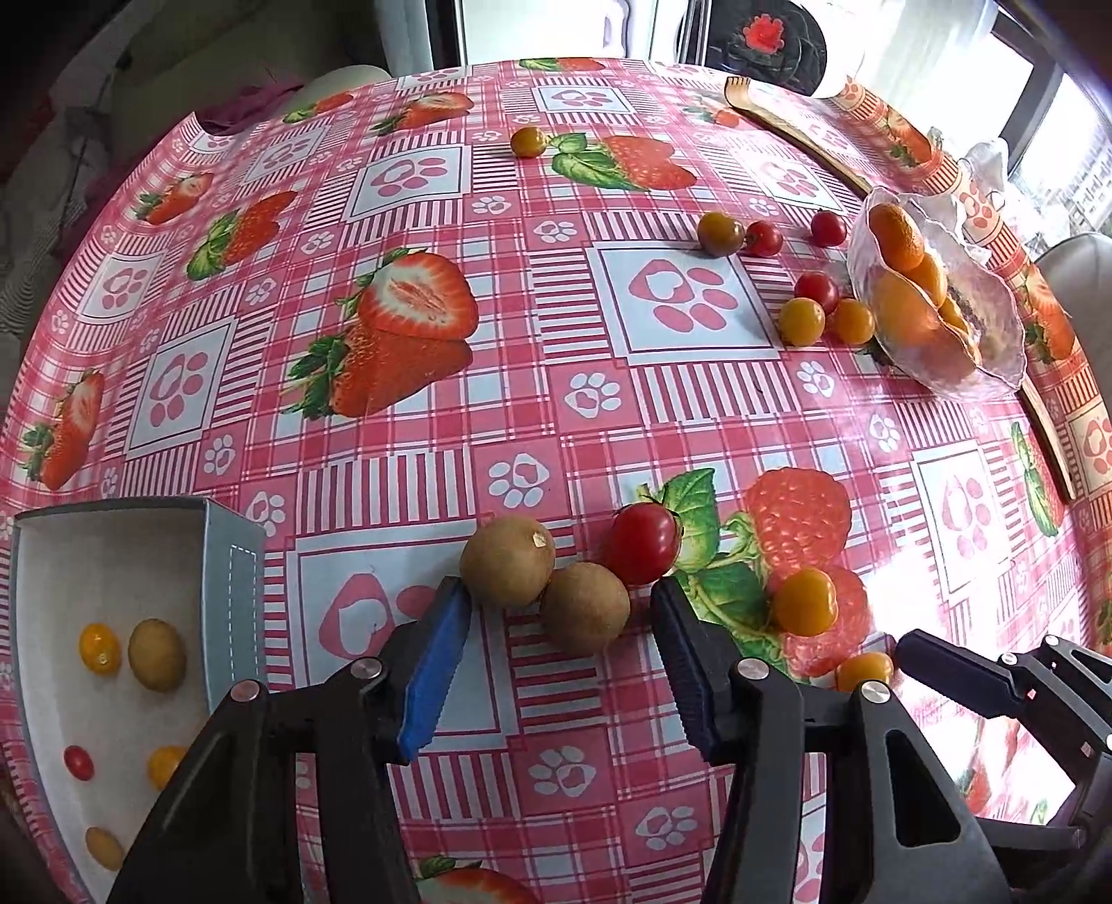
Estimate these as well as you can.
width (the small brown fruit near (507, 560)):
0.025 m
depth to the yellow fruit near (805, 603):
0.110 m
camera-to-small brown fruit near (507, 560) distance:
0.107 m
